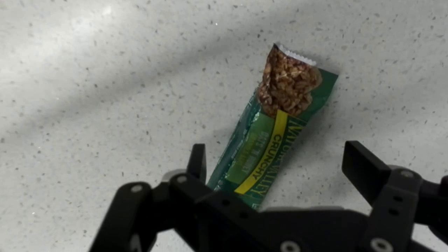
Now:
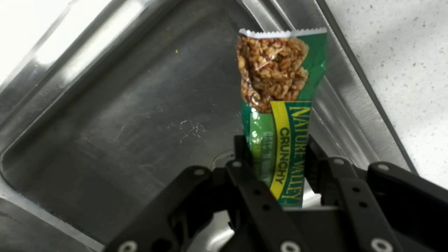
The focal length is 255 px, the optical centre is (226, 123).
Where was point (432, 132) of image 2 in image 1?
out of view
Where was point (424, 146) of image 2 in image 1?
out of view
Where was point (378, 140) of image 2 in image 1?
out of view
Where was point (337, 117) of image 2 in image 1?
out of view
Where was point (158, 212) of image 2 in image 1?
on the gripper
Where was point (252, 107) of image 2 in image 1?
moved
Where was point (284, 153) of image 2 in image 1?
moved
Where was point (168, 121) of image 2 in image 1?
out of view
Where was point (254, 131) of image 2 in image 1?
moved
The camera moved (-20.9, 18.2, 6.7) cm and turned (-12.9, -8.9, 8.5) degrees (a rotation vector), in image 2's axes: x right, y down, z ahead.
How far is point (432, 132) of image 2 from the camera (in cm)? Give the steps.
In image 1: out of view, so can't triangulate
Estimated depth ≈ 25.8 cm
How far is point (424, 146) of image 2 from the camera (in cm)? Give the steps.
In image 1: out of view, so can't triangulate
Estimated depth ≈ 26.8 cm
